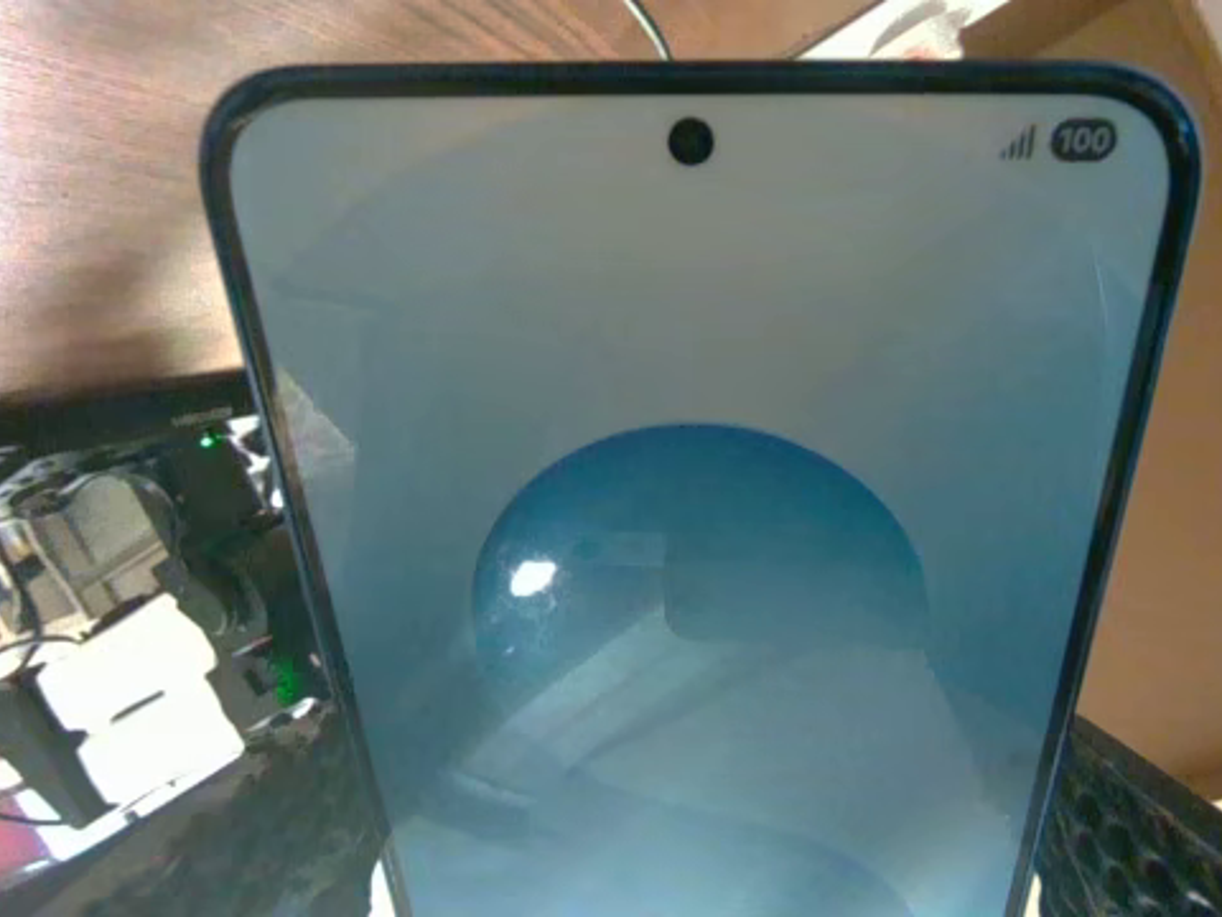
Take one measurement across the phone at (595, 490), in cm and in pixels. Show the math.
True span ≈ 7.4 cm
Edges: (283, 490), (1126, 490)
Apparent span = 1126 - 283 = 843 px
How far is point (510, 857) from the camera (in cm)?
9.1
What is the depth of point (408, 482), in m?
0.07
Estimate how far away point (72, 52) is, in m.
0.22
